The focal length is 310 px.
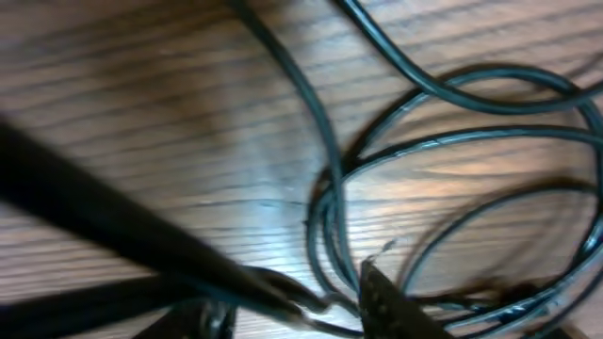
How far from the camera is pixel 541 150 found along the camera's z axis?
0.131 metres

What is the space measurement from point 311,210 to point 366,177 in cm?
2.8

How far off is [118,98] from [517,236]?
0.636 feet

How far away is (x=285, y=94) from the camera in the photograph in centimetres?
10.4

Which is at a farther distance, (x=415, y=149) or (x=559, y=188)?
(x=559, y=188)

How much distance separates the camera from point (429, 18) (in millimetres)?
97

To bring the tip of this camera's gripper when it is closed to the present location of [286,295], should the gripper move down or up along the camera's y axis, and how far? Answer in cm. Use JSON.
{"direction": "down", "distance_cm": 3.3}

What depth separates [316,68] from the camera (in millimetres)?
101

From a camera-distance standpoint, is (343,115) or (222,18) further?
(343,115)

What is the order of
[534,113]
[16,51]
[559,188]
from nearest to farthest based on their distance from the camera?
[16,51], [534,113], [559,188]

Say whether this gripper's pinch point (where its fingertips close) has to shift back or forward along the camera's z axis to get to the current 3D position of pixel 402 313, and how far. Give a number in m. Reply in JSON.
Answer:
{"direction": "back", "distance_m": 0.032}

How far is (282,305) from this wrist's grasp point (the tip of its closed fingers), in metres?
0.077

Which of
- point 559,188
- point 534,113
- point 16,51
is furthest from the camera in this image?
point 559,188

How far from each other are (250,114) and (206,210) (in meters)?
0.047

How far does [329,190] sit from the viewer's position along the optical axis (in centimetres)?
12.7

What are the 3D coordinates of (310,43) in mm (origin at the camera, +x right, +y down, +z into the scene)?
(3, -40, 97)

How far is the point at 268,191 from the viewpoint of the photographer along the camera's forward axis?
12.6 cm

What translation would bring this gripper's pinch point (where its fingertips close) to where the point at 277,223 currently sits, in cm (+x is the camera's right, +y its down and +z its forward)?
(-1.0, -1.0, 4.0)

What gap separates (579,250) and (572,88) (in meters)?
0.099

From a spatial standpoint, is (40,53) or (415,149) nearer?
(40,53)

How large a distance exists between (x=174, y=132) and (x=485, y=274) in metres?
0.182

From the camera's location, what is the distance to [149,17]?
87mm

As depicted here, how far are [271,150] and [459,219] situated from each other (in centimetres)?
9.9

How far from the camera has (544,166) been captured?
136 millimetres

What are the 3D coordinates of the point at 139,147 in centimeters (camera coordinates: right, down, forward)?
(-5.8, -0.8, 10.9)

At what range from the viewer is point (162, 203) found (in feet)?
0.403

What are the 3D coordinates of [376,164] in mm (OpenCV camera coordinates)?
(30, -2, 124)
